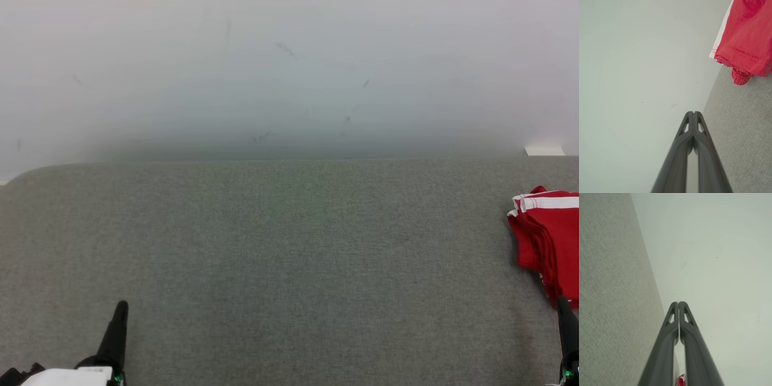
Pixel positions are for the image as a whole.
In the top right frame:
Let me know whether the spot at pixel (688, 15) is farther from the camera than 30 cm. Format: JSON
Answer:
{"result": true}
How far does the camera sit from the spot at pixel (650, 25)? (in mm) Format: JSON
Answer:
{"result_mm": 535}
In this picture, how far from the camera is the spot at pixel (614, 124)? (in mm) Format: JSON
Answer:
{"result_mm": 645}
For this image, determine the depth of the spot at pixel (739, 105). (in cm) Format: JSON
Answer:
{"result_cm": 23.5}
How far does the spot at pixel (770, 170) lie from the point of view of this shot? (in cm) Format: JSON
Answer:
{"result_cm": 13.6}
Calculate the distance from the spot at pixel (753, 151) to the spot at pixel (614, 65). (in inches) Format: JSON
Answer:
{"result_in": 22.6}
